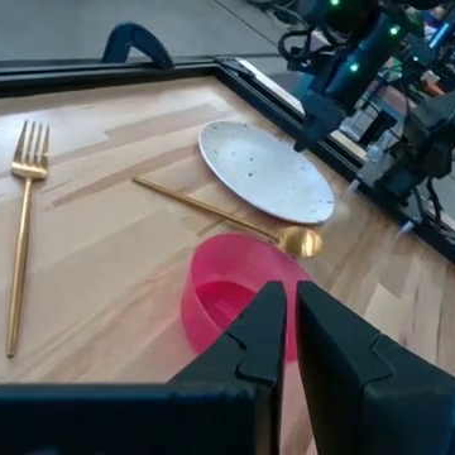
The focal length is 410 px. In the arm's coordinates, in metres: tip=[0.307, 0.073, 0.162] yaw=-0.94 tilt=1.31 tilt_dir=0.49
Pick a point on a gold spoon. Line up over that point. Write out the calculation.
Gold spoon: pixel (297, 239)
Spot straight below the gripper: below the picture
Gap right in the picture: about 0.124 m
Gap up in the picture: about 0.287 m
Picture right, in the arm's axes = (cos(yaw), sin(yaw)) = (cos(-0.94), sin(-0.94)) = (0.590, -0.808)
Picture up, in the arm's axes = (-sin(yaw), cos(yaw)) = (0.808, 0.590)
Move = gap right * picture right + gap up * picture up = 0.124 * (0.590, -0.808) + 0.287 * (0.808, 0.590) = (0.305, 0.069) m
Goal = tip + move = (0.307, 0.073) + (0.305, 0.069) = (0.612, 0.142) m
Distance to move = sqrt(0.305^2 + 0.069^2) = 0.313 m
Lined up before the move (within 0.02 m)? 0.313 >= 0.02, so no
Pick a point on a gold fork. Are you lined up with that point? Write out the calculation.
Gold fork: pixel (30, 159)
Spot straight below the gripper: below the picture
Gap right in the picture: about -0.148 m
Gap up in the picture: about 0.248 m
Picture right, in the arm's axes = (cos(yaw), sin(yaw)) = (cos(-0.94), sin(-0.94)) = (0.590, -0.808)
Picture up, in the arm's axes = (-sin(yaw), cos(yaw)) = (0.808, 0.590)
Move = gap right * picture right + gap up * picture up = -0.148 * (0.590, -0.808) + 0.248 * (0.808, 0.590) = (0.113, 0.266) m
Goal = tip + move = (0.307, 0.073) + (0.113, 0.266) = (0.420, 0.339) m
Distance to move = sqrt(0.113^2 + 0.266^2) = 0.289 m
Lined up (within 0.02 m)? 0.289 >= 0.02, so no
